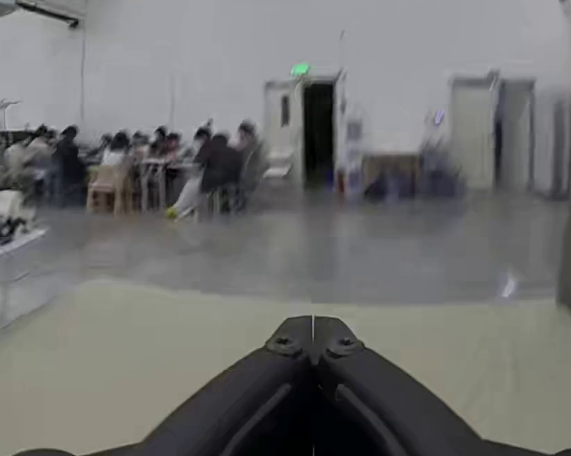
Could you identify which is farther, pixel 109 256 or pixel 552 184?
pixel 552 184

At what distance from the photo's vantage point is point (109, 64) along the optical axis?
746.6 cm

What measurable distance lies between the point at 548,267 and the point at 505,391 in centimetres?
267.6

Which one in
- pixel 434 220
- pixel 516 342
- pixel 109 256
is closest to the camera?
pixel 516 342

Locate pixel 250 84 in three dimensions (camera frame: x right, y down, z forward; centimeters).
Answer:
(-68.4, -263.9, 696.7)

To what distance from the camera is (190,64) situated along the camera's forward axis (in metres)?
7.108

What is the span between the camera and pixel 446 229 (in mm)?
4423

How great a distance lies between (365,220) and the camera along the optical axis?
505.0 centimetres

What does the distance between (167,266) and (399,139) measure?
4.855 m

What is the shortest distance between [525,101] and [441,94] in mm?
1690

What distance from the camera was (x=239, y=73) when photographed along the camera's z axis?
6.954m

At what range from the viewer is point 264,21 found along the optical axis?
260.24 inches

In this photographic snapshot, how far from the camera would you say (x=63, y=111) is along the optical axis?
26.160ft

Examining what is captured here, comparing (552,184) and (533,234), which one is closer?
(533,234)

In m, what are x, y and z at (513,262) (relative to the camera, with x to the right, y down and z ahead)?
(1.997, 0.387, 3.138)

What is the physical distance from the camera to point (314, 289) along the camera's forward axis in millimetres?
2909

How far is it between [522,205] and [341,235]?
3.202 meters

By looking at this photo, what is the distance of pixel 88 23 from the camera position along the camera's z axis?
24.186 feet

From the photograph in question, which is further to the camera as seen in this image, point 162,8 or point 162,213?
point 162,8

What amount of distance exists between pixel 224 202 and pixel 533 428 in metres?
5.003

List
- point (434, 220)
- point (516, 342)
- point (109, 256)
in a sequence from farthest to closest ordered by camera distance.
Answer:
point (434, 220) > point (109, 256) > point (516, 342)

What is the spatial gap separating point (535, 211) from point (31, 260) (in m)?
6.155

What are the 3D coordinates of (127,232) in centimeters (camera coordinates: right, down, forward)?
(-184.2, 10.4, 441.2)
